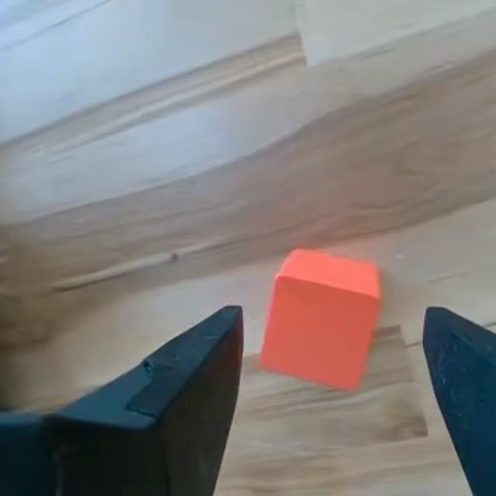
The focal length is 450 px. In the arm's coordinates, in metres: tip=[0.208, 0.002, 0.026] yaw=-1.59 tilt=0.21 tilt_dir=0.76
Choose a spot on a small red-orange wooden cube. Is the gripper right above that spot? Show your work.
Small red-orange wooden cube: at (323, 316)
Going straight down, the gripper lands at: (344, 312)
Error right in the picture ≈ -0.006 m
Error up in the picture ≈ -0.001 m
Picture right, in the arm's axes = (cos(yaw), sin(yaw)) = (cos(-1.59), sin(-1.59)) = (-0.019, -1.000)
Picture up, in the arm's axes = (-sin(yaw), cos(yaw)) = (1.000, -0.019)
Move = error right × picture right + error up × picture up = -0.006 × (-0.019, -1.000) + (-0.001) × (1.000, -0.019) = (-0.001, 0.006) m
Target = tip + move = (0.208, 0.002) + (-0.001, 0.006) = (0.207, 0.008) m
Distance to move = √((-0.001)² + 0.006²) = 0.006 m
Lined up (within 0.02 m)? 0.006 < 0.02, so yes
